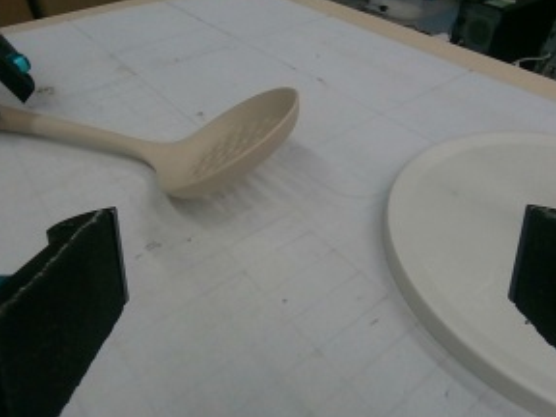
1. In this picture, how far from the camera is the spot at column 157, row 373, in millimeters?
Its depth is about 183 mm.
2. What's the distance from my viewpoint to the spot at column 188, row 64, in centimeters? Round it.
Depth: 42 cm.
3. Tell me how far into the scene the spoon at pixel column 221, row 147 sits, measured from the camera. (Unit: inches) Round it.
Roughly 11 in.
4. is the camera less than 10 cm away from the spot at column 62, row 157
no
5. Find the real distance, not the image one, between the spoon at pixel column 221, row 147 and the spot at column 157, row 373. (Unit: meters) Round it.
Roughly 0.16 m.
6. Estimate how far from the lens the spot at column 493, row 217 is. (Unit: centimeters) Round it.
Its depth is about 24 cm.
